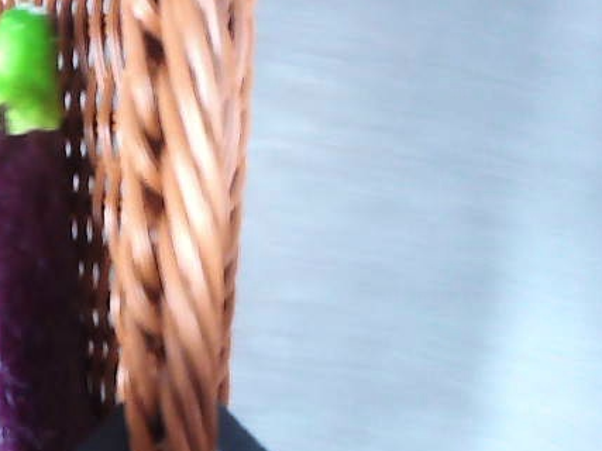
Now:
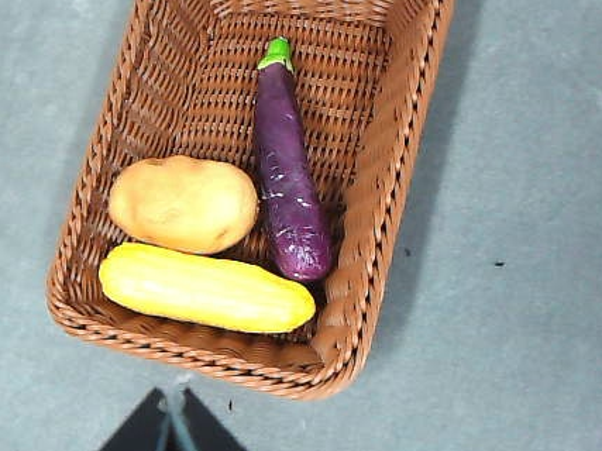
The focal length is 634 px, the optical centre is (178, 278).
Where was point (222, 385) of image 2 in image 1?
out of view
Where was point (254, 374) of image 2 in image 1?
out of view
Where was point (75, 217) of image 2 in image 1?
out of view
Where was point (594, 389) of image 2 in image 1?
out of view
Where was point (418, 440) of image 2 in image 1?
out of view
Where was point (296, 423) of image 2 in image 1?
out of view
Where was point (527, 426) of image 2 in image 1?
out of view
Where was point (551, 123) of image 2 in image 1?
out of view
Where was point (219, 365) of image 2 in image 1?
out of view
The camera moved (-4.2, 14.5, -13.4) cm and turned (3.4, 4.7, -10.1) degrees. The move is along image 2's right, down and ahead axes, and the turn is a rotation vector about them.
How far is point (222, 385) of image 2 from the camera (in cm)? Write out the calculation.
In image 1: out of view, so can't triangulate
Depth by eye ≈ 41.0 cm
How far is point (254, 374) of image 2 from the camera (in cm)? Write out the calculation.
In image 1: out of view, so can't triangulate
Depth by eye ≈ 34.2 cm
